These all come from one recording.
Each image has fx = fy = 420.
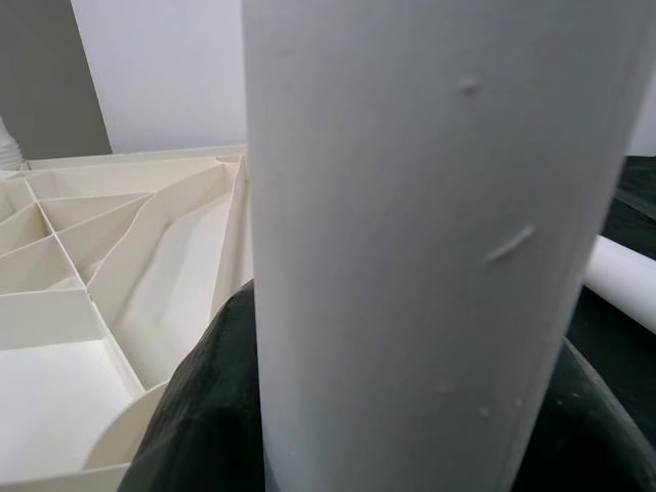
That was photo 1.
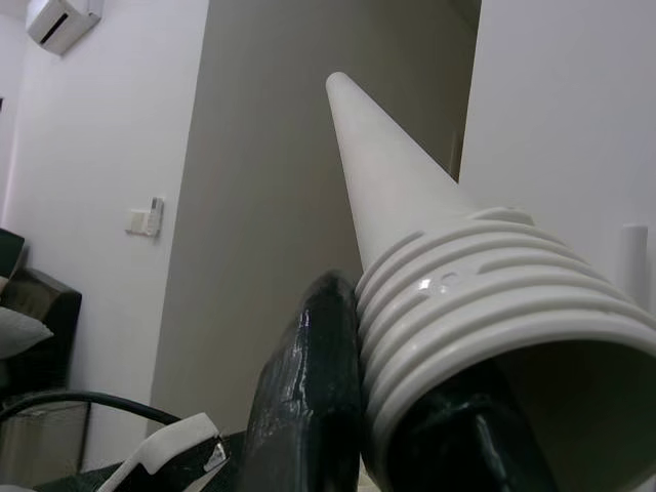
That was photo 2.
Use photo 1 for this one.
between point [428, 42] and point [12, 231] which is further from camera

Point [12, 231] is the farther one.

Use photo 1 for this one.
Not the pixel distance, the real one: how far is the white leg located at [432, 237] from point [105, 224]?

I get 318 mm.

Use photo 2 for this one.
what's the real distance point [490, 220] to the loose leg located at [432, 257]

approx 12 mm

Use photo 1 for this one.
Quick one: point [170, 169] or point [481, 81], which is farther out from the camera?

Point [170, 169] lies farther out.

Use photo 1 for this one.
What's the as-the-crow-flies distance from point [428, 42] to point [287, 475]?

I get 61 mm.

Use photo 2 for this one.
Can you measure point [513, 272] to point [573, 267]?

The distance is about 11 mm.

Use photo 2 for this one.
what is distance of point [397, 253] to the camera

Approximately 72 mm.

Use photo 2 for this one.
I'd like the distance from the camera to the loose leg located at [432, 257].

Roughly 66 mm from the viewpoint.

